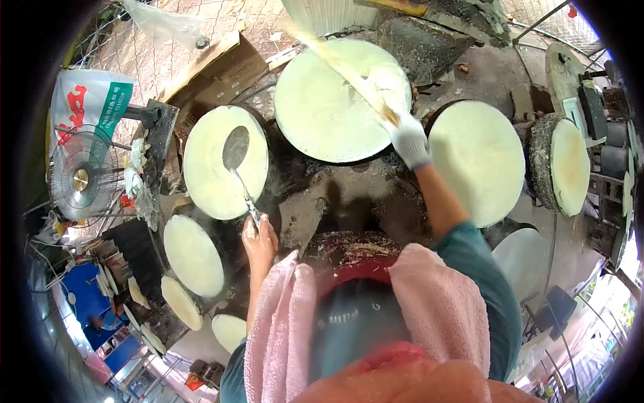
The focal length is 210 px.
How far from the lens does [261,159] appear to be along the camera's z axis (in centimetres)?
56.4

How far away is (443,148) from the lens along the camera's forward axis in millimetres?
494

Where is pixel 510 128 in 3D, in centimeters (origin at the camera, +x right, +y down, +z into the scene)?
(56.9, -28.4, 45.2)

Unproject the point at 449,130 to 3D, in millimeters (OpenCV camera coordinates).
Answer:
(312, -233, 480)

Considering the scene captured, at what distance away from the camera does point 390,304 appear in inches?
9.25

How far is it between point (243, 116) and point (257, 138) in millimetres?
93

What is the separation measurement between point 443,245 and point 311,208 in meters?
1.108

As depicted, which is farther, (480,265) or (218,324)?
(218,324)

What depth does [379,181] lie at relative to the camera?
1300mm

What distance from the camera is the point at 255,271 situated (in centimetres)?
38.1

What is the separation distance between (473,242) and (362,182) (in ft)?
3.431

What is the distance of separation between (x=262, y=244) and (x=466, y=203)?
21.83 inches

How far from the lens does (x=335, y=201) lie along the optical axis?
1351 mm

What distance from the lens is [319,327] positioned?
0.733 feet

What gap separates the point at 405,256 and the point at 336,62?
53.1cm

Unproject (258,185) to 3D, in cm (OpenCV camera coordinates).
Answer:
(-23.6, -8.6, 58.2)

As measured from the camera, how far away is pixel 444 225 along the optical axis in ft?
1.274

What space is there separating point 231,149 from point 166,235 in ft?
2.160

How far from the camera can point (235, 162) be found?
393 mm
